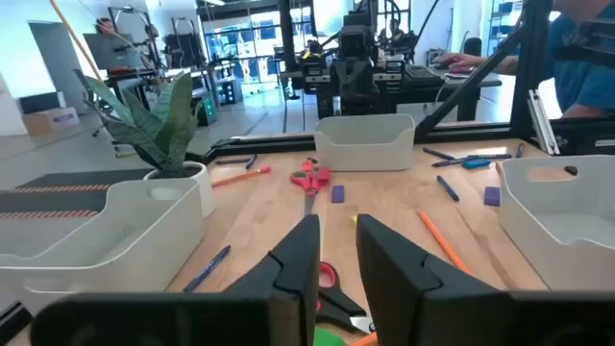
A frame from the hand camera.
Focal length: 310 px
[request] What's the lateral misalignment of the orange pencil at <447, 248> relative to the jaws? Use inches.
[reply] right 5.8 in
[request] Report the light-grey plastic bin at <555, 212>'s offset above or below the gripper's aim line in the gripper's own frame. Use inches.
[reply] down 5.0 in
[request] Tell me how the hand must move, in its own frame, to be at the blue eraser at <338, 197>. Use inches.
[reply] right 1.4 in, down 6.0 in, forward 14.6 in
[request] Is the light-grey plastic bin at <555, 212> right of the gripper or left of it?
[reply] right
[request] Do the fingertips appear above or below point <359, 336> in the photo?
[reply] above
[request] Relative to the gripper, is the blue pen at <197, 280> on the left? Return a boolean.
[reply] true
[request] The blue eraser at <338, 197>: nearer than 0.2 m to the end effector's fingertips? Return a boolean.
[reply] false
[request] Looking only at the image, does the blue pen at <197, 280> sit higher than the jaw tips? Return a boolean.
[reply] false
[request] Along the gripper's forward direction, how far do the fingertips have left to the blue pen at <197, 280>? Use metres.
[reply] 0.194 m
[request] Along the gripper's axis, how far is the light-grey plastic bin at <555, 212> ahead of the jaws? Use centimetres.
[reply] 26.6 cm
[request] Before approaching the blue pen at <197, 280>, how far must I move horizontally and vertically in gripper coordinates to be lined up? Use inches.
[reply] left 5.5 in, down 7.0 in
